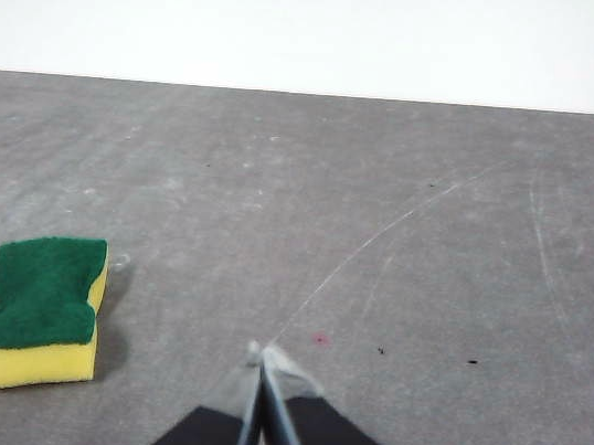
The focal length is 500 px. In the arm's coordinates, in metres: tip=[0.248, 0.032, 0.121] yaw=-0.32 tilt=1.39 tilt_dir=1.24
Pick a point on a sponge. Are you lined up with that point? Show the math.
Sponge: pixel (39, 313)
Where the gripper would land if it went straight down: below the image
Offset right in the image ≈ -0.113 m
Offset up in the image ≈ 0.113 m
Image right, in the arm's axes = (cos(yaw), sin(yaw)) = (cos(-0.32), sin(-0.32)) = (0.949, -0.315)
Image up, in the arm's axes = (-sin(yaw), cos(yaw)) = (0.315, 0.949)
Move = offset right × image right + offset up × image up = -0.113 × (0.949, -0.315) + 0.113 × (0.315, 0.949) = (-0.072, 0.143) m
New position = tip + move = (0.248, 0.032) + (-0.072, 0.143) = (0.176, 0.175) m
Length of the move = √((-0.072)² + 0.143²) = 0.160 m
Lined up (within 0.02 m)? 0.160 ≥ 0.02, so no
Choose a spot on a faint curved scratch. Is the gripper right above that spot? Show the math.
Faint curved scratch: pixel (364, 244)
Where the gripper would land if it went straight down: below the image
Offset right in the image ≈ 0.090 m
Offset up in the image ≈ 0.248 m
Image right, in the arm's axes = (cos(yaw), sin(yaw)) = (cos(-0.32), sin(-0.32)) = (0.949, -0.315)
Image up, in the arm's axes = (-sin(yaw), cos(yaw)) = (0.315, 0.949)
Move = offset right × image right + offset up × image up = 0.090 × (0.949, -0.315) + 0.248 × (0.315, 0.949) = (0.164, 0.207) m
New position = tip + move = (0.248, 0.032) + (0.164, 0.207) = (0.412, 0.239) m
Length of the move = √(0.164² + 0.207²) = 0.264 m
Lined up (within 0.02 m)? 0.264 ≥ 0.02, so no
